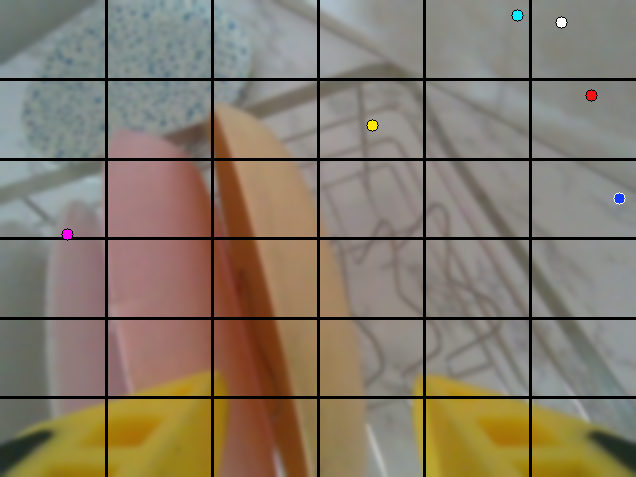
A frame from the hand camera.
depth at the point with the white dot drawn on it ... 26.0 centimetres
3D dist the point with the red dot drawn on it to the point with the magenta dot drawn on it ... 34.1 centimetres
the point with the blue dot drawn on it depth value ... 31.1 centimetres
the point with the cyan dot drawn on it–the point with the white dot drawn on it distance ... 3.2 centimetres
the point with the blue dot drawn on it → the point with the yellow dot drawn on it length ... 21.5 centimetres
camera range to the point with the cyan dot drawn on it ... 27.9 centimetres
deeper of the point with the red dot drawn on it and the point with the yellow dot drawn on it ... the point with the yellow dot drawn on it
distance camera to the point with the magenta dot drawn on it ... 15.2 centimetres
